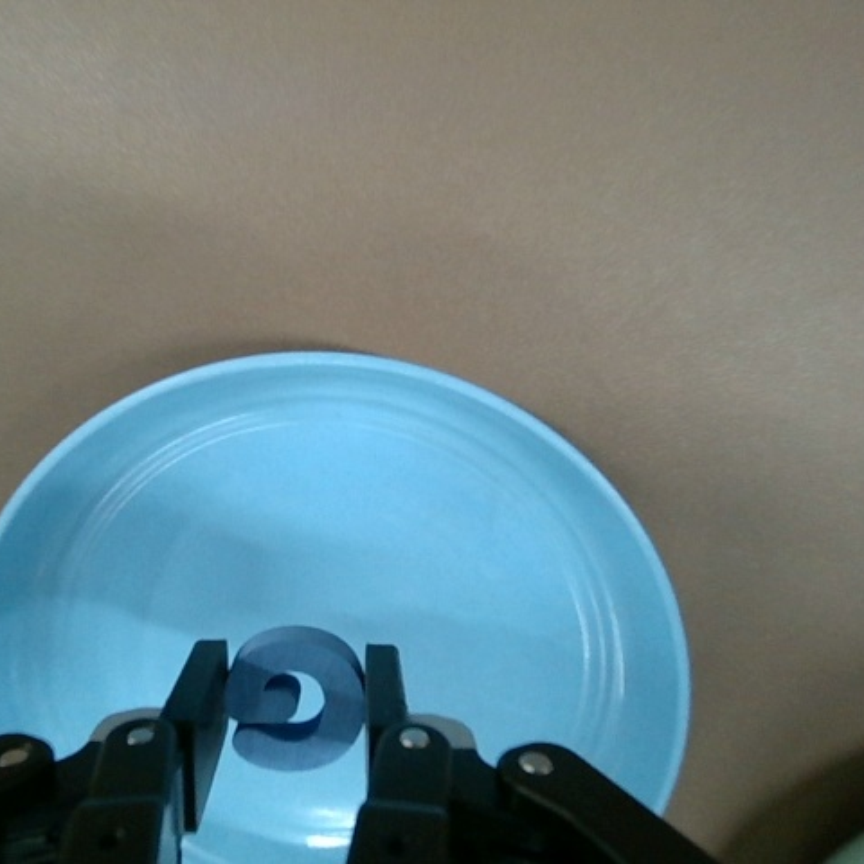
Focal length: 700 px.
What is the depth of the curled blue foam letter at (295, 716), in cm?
15.8
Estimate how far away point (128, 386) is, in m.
0.198
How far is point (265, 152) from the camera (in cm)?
18.3
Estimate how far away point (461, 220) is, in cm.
18.4
